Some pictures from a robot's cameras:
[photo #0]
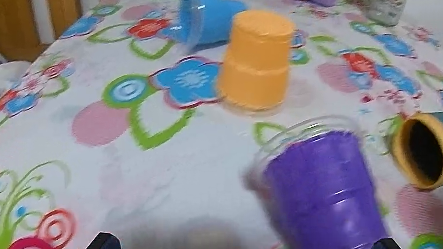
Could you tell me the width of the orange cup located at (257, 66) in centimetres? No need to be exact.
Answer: 6 cm.
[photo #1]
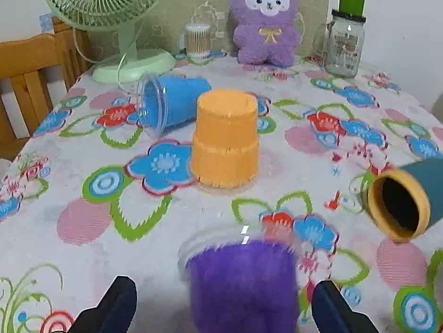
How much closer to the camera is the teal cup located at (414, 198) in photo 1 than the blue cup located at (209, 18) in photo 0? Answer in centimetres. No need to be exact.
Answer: 11 cm.
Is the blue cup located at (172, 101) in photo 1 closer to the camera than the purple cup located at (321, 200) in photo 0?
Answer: No.
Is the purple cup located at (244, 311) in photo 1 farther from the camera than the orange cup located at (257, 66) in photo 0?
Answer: No.
